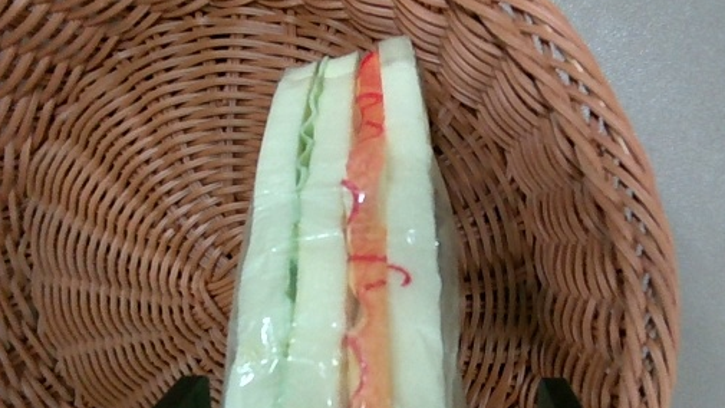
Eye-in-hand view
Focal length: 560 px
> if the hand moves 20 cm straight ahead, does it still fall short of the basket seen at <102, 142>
no
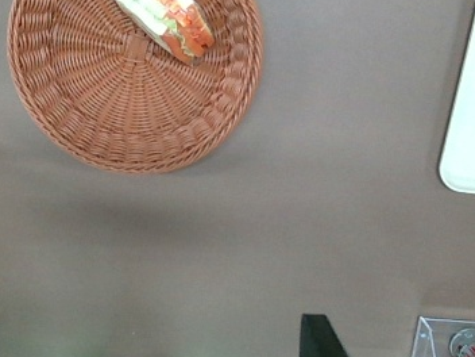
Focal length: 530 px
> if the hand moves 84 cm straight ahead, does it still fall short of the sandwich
no
